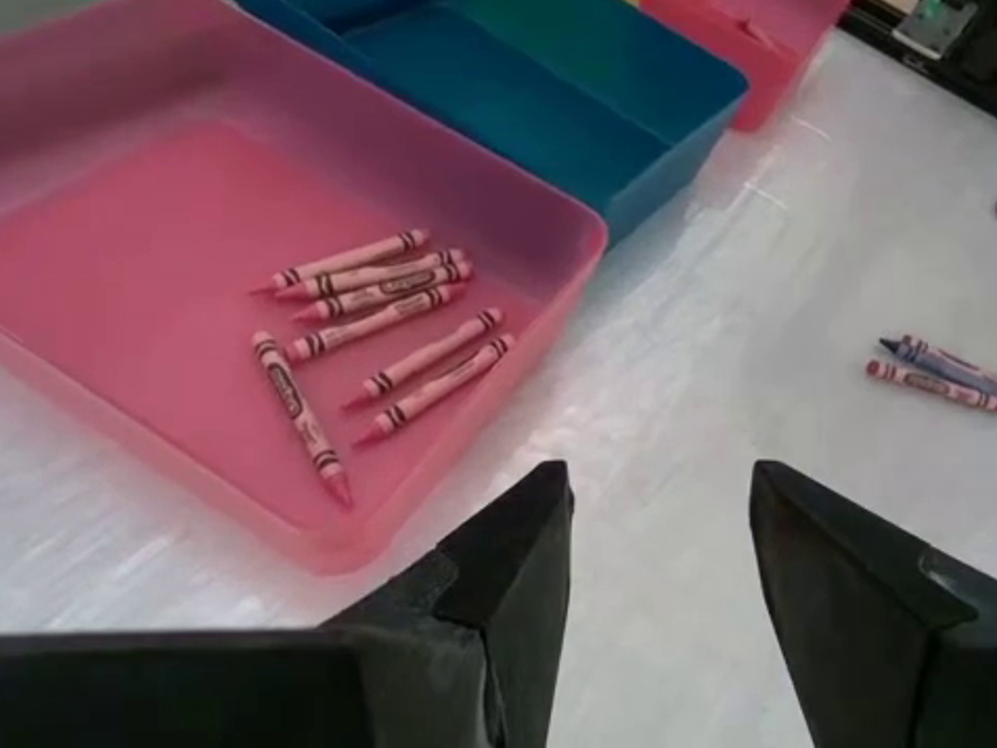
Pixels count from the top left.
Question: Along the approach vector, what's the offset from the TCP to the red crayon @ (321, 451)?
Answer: 14.6 cm

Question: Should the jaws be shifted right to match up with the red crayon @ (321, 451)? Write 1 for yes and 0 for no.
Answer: 0

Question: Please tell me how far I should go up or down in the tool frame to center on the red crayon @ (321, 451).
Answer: 6.4 cm down

